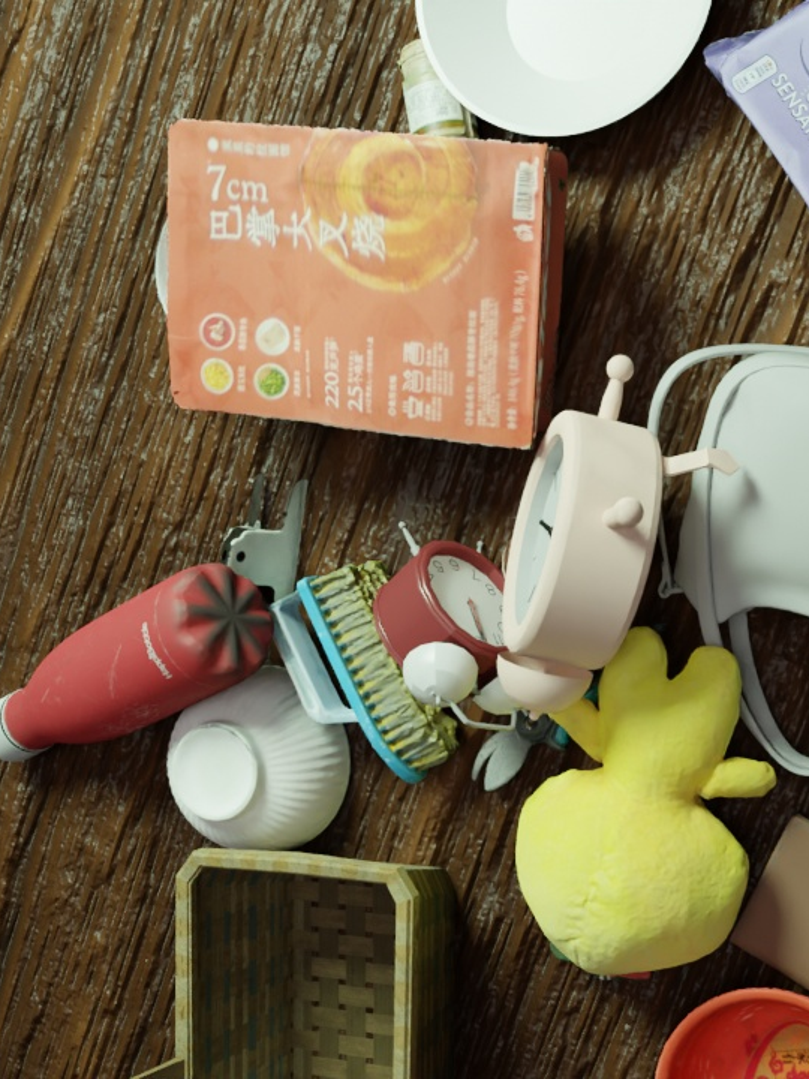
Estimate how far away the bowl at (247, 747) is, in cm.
84.4
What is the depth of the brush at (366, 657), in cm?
82.2
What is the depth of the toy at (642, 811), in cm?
75.2
